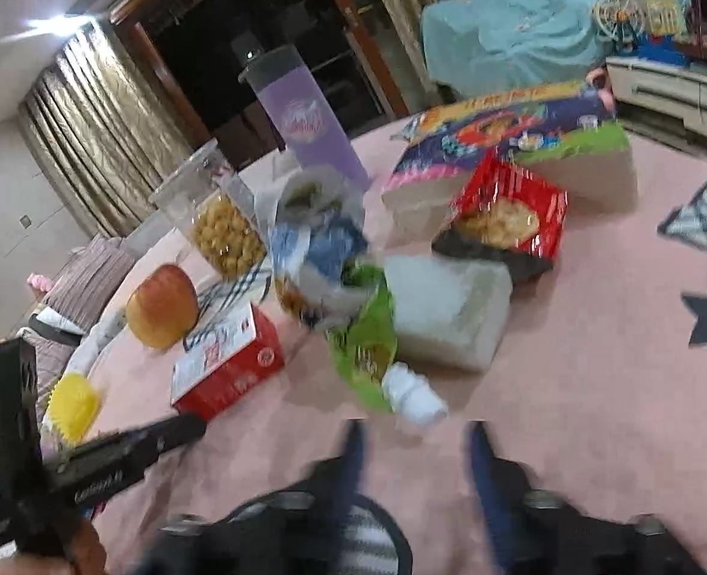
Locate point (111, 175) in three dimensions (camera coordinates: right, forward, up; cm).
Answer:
(-178.8, 220.6, 86.4)

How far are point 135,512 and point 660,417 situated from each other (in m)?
0.332

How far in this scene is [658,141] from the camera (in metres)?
1.025

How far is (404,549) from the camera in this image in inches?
4.50

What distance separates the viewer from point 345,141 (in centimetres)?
39.4

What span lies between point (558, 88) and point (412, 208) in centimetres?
20.2

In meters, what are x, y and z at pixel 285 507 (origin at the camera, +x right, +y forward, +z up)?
(-0.017, 0.072, -0.048)

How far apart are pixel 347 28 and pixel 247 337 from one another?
8.693 ft

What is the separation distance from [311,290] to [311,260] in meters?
0.011

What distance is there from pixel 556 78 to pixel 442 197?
1.602m

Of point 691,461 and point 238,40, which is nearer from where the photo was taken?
point 691,461

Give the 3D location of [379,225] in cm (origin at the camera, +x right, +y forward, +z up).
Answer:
(2.3, 33.0, 5.6)

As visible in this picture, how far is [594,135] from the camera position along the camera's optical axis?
0.632ft

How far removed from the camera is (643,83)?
1.009 m

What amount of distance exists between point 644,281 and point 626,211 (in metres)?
0.066

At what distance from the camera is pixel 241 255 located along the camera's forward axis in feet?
1.375

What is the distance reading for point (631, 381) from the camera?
115 millimetres

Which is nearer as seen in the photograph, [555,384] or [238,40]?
[555,384]

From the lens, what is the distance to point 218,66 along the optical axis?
2.817m

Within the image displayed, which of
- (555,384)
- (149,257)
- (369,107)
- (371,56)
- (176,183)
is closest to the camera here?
(555,384)

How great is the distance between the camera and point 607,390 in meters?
0.119

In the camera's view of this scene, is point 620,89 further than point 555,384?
Yes

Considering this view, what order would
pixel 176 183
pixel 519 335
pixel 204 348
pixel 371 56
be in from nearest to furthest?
pixel 519 335 < pixel 204 348 < pixel 176 183 < pixel 371 56
